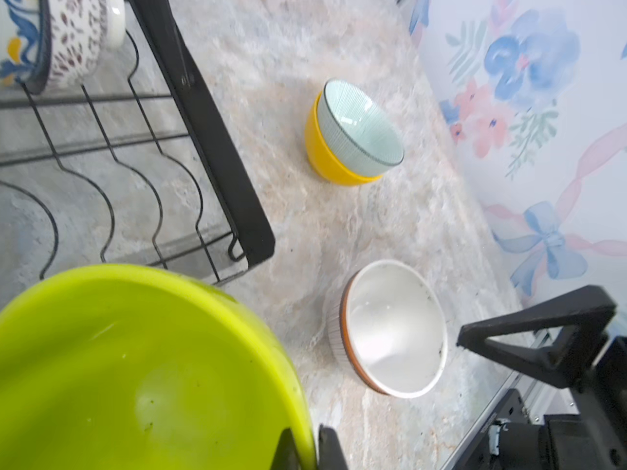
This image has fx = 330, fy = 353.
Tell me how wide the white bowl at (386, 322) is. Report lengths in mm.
119 mm.

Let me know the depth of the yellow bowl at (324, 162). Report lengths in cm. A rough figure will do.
35 cm.

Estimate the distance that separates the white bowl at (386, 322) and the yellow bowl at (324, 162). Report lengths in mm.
171 mm.

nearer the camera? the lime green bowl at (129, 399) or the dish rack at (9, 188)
The lime green bowl.

